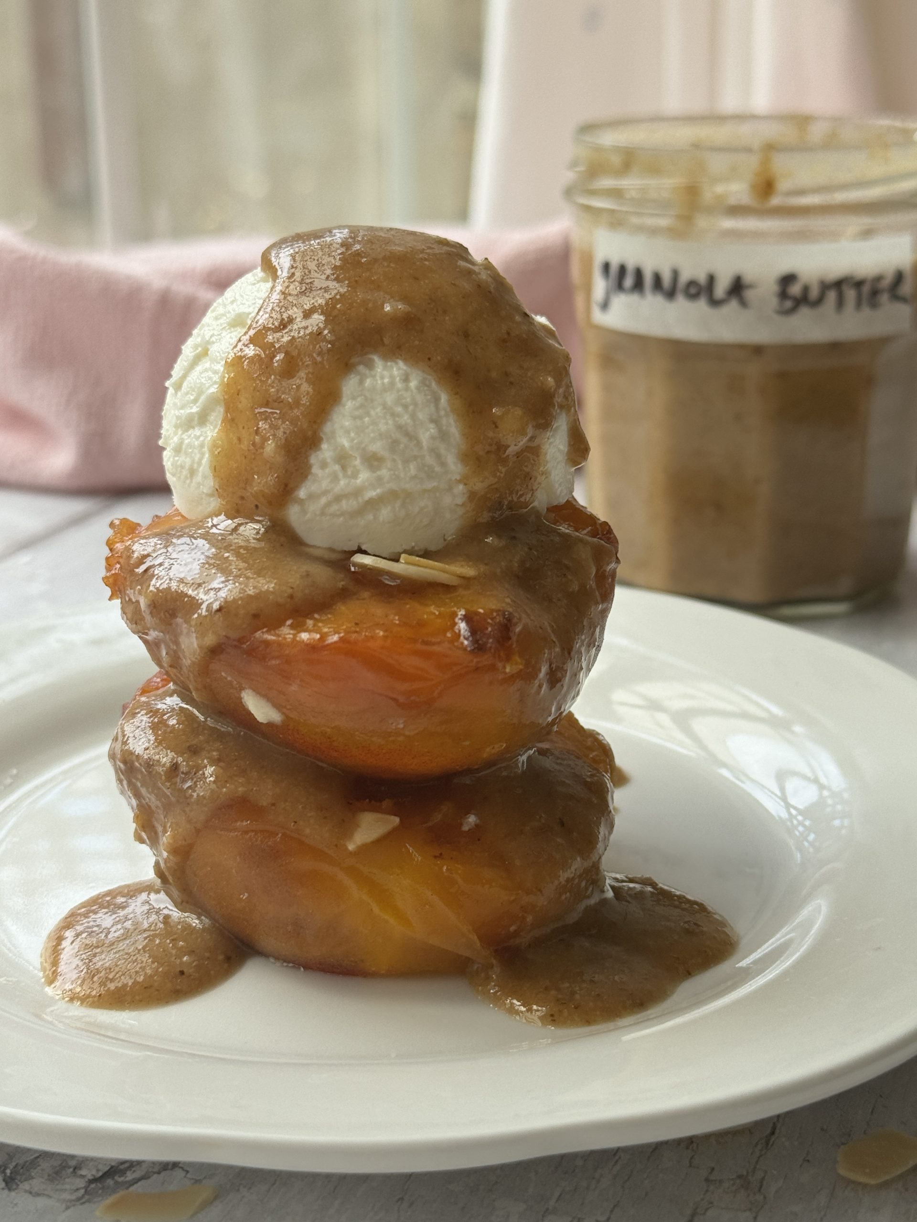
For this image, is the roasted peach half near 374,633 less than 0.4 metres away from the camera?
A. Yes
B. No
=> A
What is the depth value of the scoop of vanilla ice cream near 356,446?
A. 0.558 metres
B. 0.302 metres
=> B
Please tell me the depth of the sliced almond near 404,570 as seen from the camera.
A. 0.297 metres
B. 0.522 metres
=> A
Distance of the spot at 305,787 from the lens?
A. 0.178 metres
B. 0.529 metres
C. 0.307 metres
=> C
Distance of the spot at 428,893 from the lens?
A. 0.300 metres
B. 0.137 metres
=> A
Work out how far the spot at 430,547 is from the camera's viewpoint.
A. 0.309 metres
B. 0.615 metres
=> A
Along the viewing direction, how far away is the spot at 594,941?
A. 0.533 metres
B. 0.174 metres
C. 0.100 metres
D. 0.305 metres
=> D
